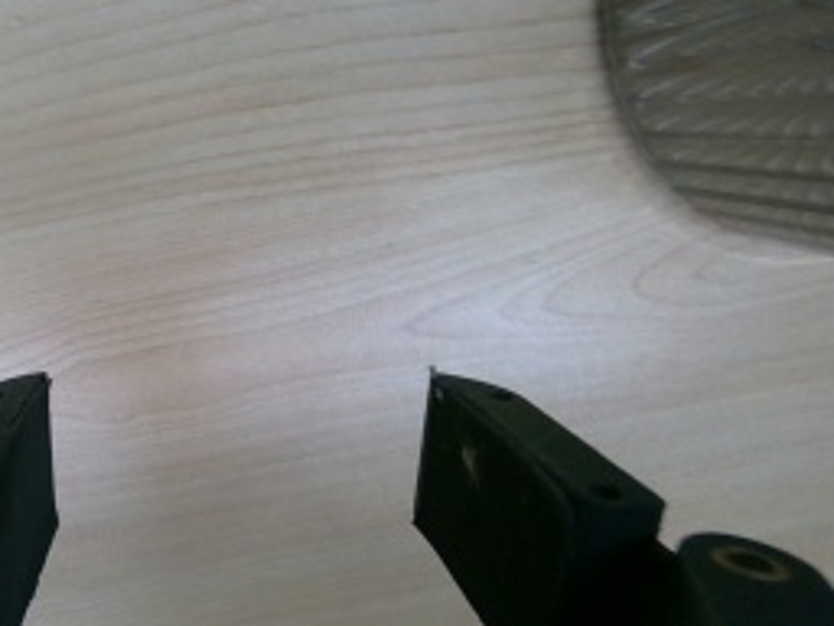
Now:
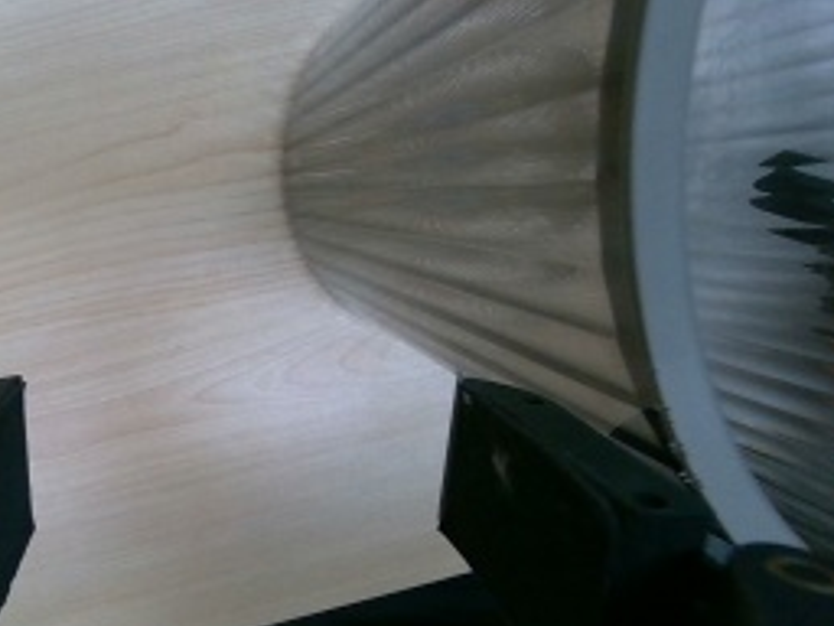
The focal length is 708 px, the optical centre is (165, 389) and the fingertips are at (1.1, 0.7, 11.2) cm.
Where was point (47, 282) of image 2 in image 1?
[190, 124]
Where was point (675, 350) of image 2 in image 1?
out of view
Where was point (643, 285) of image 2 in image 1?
out of view
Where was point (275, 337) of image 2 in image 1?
[542, 237]
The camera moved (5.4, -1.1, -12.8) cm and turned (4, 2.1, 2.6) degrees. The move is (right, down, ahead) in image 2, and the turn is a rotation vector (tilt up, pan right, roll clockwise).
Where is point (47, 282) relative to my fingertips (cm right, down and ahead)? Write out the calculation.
In image 1: (190, 124)
Lens distortion: small
Without the rotation = (190, 124) rotated by (-4, -2.1, -2.6) degrees = (153, 179)
Disparity in x = 153 − 47 = 106 px
Pixels from centre = 153 − 165 = -12 px
Depth = (focal length × move right − pixels from centre × move ahead) ÷ disparity = (708 × 5.4 − (-12) × (-12.8)) ÷ 106 = (3823.2 − 153.6) ÷ 106 = 3669.6 ÷ 106 = 34.6 cm
Right of the camera = (x − centre x) × depth ÷ focal length = (47 − 165) × 34.6 ÷ 708 = -5.8 cm
Down from the camera = (y − centre y) × depth ÷ focal length = (282 − 389) × 34.6 ÷ 708 = -5.2 cm
Offset = (right, down, depth) − fingertips = (-5.8, -5.2, 34.6) − (1.1, 0.7, 11.2) = (-6.9, -5.9, 23.4) cm
If I closed now, would that point be between the fingertips? no
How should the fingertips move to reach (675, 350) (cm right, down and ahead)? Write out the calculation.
In image 1: out of view, so can't triangulate
Depth ≈ 9.9 cm
Right of the camera = (x − centre x) × depth ÷ focal length = (675 − 165) × 9.9 ÷ 708 = 7.1 cm
Down from the camera = (y − centre y) × depth ÷ focal length = (350 − 389) × 9.9 ÷ 708 = -0.5 cm
Offset = (right, down, depth) − fingertips = (7.1, -0.5, 9.9) − (1.1, 0.7, 11.2) = (6.0, -1.2, -1.3) cm
If I closed now, would that point be between the fingertips? no
